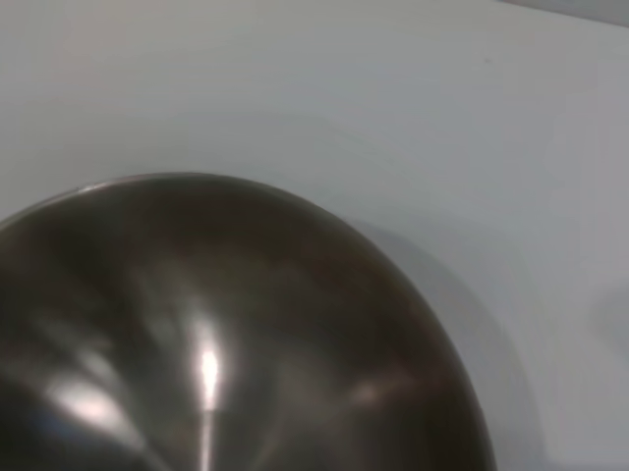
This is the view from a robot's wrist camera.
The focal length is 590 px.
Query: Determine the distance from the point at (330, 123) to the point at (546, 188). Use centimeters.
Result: As the crow flies, the point at (330, 123) to the point at (546, 188) is 11.7 centimeters.
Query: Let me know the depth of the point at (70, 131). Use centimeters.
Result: Relative to the camera, the point at (70, 131) sits at a depth of 33.3 centimeters.
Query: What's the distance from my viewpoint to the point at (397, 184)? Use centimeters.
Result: The distance from the camera to the point at (397, 184) is 30.6 centimeters.
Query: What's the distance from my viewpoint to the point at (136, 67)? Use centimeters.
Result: The range from the camera to the point at (136, 67) is 35.0 centimeters.
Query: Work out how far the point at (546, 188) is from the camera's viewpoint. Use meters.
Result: The depth of the point at (546, 188) is 0.297 meters.
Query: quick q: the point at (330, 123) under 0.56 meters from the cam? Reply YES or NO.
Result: YES
